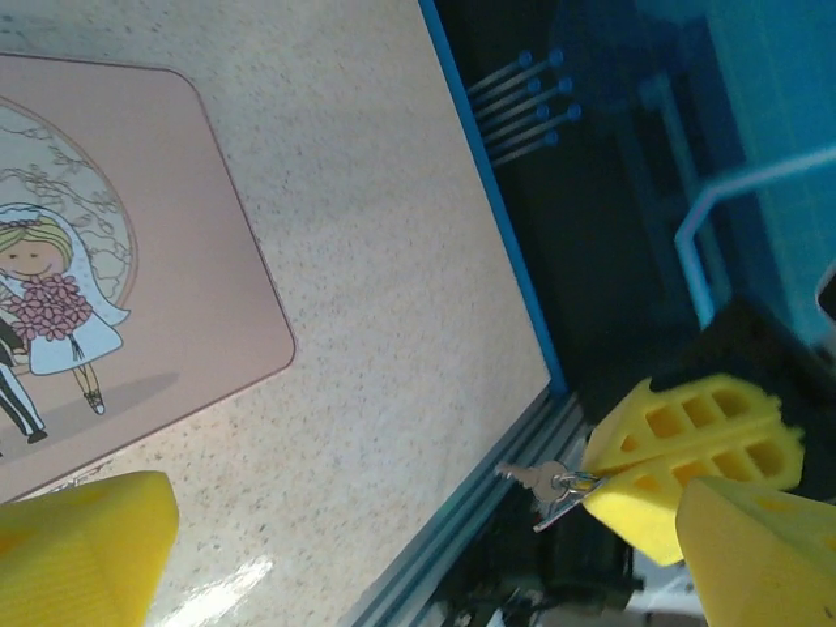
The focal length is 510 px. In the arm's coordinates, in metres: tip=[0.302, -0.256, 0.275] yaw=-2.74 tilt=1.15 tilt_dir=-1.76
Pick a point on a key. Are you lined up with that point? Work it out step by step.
Key: at (546, 481)
Spot straight below the gripper: (13, 507)
Offset right in the picture ~ 0.092 m
Offset up in the picture ~ 0.009 m
Picture right, in the arm's axes = (cos(yaw), sin(yaw)) = (cos(-2.74), sin(-2.74)) = (-0.920, -0.391)
Picture up, in the arm's axes = (-sin(yaw), cos(yaw)) = (0.391, -0.920)
Move = offset right * picture right + offset up * picture up = 0.092 * (-0.920, -0.391) + 0.009 * (0.391, -0.920) = (-0.081, -0.044) m
Goal = tip + move = (0.302, -0.256) + (-0.081, -0.044) = (0.221, -0.300) m
Length of the move = sqrt((-0.081)**2 + (-0.044)**2) = 0.092 m
Lined up (within 0.02 m)? 0.092 >= 0.02, so no
